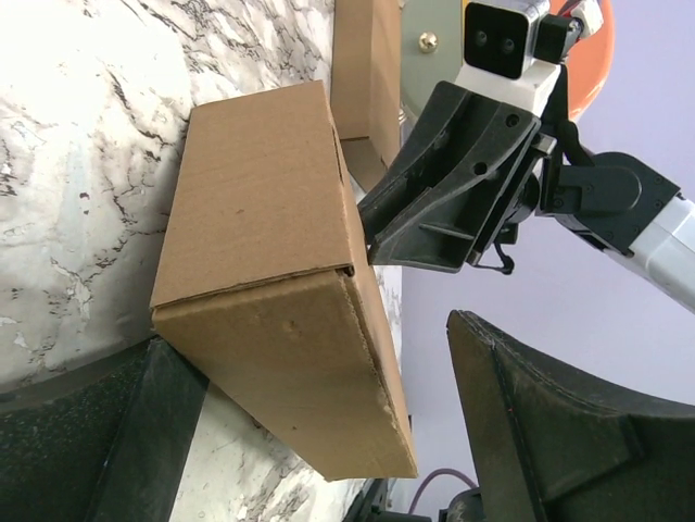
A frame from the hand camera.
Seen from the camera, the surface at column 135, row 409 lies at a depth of nine centimetres.
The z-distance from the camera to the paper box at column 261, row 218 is eleven centimetres.
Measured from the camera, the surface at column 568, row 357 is sixty-five centimetres away.
